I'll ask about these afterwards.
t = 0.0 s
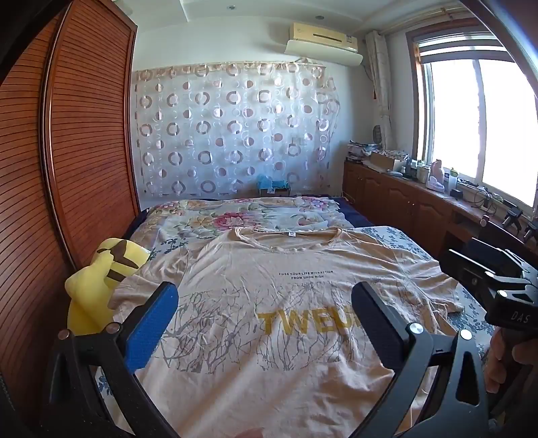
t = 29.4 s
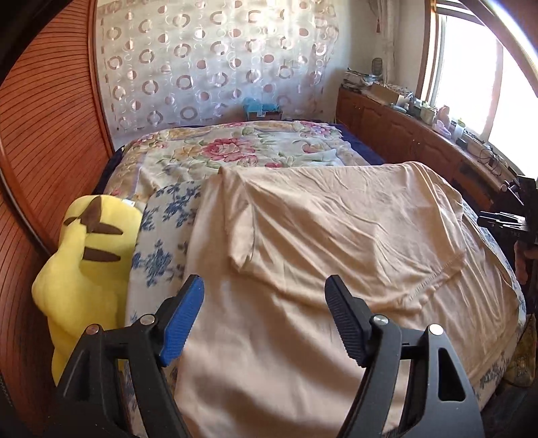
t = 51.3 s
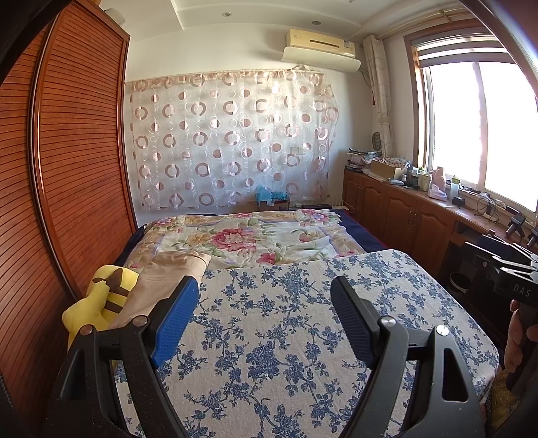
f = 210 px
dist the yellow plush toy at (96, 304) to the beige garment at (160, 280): 0.234 m.
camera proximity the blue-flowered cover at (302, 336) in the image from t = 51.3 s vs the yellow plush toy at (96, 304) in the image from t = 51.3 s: The blue-flowered cover.
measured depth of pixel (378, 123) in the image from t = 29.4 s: 1.445 m.
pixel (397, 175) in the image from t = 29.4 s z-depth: 0.340 m.
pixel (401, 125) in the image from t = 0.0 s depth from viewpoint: 1.648 m.
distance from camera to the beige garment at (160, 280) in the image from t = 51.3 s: 0.368 m.
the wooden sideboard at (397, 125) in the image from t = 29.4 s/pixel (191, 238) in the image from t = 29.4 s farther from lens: The wooden sideboard at (397, 125) in the image from t = 29.4 s.
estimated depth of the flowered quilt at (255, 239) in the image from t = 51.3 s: 1.189 m.
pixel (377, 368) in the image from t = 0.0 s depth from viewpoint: 0.187 m.
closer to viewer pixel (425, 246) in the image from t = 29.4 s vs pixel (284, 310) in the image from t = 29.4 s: Pixel (284, 310) in the image from t = 29.4 s.
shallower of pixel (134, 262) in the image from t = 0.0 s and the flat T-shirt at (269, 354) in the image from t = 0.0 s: The flat T-shirt at (269, 354) in the image from t = 0.0 s.
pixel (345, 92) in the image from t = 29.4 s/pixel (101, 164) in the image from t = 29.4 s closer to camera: Pixel (101, 164) in the image from t = 29.4 s.
